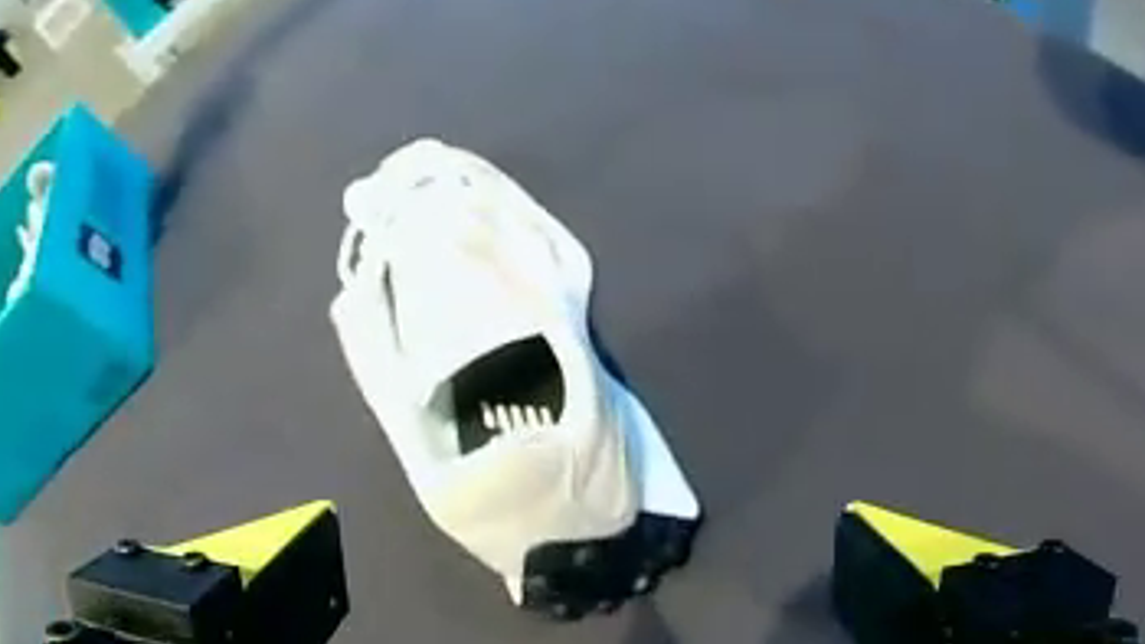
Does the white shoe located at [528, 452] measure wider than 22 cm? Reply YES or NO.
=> NO
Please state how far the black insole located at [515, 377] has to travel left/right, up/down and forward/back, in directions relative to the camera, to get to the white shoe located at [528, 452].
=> Right 1.3 cm / down 0.9 cm / back 8.4 cm
